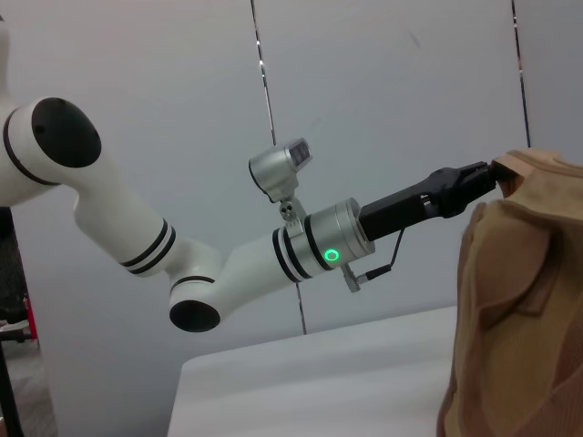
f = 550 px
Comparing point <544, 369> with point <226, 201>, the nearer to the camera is point <544, 369>.
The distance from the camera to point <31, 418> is 86 inches.
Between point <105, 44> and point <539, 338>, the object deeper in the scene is point <105, 44>.
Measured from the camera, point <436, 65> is 34 inches away.
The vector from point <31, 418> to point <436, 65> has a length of 83 inches.
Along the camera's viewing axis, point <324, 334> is 33 inches out.
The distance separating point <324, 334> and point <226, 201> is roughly 10 inches.
